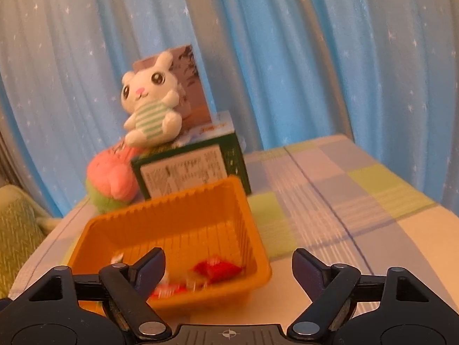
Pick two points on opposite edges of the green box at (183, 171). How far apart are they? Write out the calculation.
Physical size ≈ 20.1 cm
Endpoints: (140, 187), (241, 151)
Apparent size = √((241 − 140)² + (187 − 151)²) = 107 px
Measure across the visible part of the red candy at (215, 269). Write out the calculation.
Physical size ≈ 4.5 cm
Endpoints: (199, 262), (232, 277)
Apparent size = √((232 − 199)² + (277 − 262)²) = 36 px
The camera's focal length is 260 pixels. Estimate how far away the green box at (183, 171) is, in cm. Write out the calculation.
Distance from the camera = focal length × physical size ÷ apparent size = 260 × 20.1 ÷ 107 = 48.8 cm
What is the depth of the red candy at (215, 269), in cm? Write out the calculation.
Distance from the camera = focal length × physical size ÷ apparent size = 260 × 4.5 ÷ 36 = 32.5 cm
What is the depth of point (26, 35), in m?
0.754
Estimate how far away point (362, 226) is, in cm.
33.4
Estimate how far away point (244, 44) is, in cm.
63.0
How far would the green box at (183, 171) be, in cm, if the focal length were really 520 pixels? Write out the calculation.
Distance from the camera = focal length × physical size ÷ apparent size = 520 × 20.1 ÷ 107 = 97.7 cm
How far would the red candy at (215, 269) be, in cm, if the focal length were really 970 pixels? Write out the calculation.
Distance from the camera = focal length × physical size ÷ apparent size = 970 × 4.5 ÷ 36 = 121.2 cm
